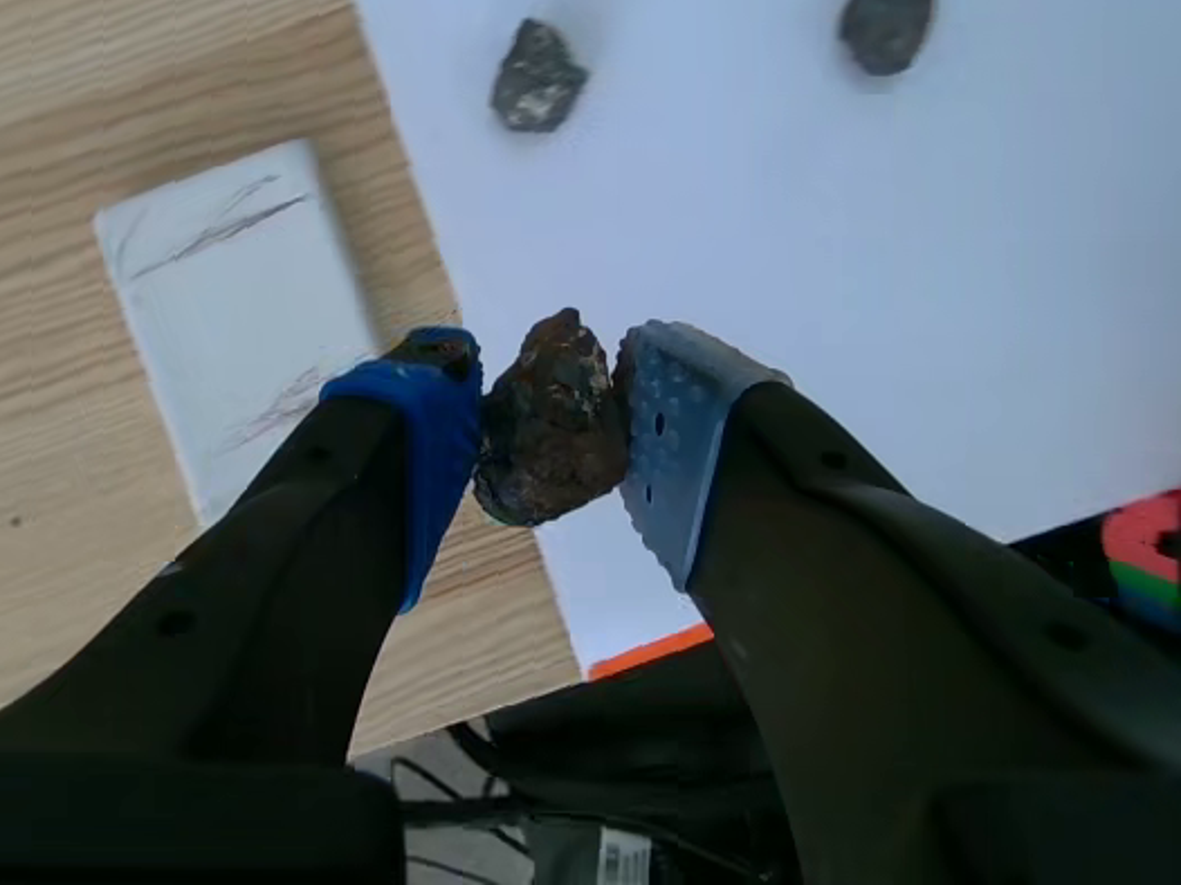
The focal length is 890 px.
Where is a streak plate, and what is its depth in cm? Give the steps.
Position in the image: (227, 313)
Edge pixels: (148, 369), (356, 293)
Span in the image = √((356 - 148)² + (369 - 293)²) = 221 px
Physical span ≈ 6.0 cm
Distance from the camera = focal length × physical span / span in the image = 890 × 6.0 / 221 = 24.2 cm
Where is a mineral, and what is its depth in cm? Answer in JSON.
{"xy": [551, 421], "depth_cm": 12.8}
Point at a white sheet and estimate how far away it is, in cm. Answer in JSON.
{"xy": [822, 212], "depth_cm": 24.6}
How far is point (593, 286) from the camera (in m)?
0.248
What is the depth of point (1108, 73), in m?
0.243
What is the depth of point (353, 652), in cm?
10.1
